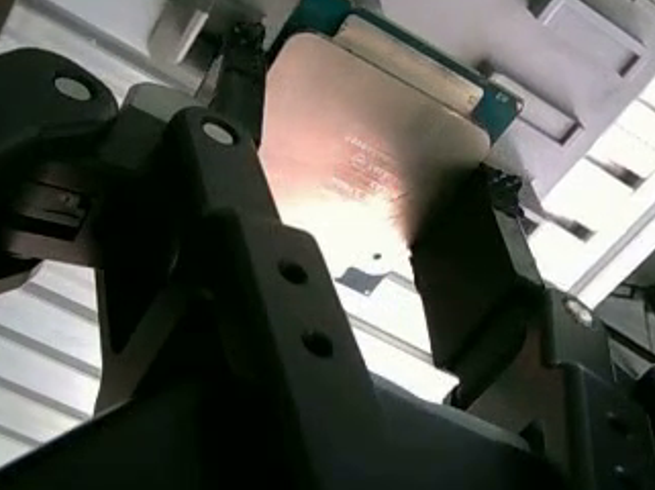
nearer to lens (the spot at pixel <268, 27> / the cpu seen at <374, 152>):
the cpu seen at <374, 152>
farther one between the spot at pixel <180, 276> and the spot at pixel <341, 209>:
the spot at pixel <341, 209>
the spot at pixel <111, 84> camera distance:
40 cm
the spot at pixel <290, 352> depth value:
8 cm
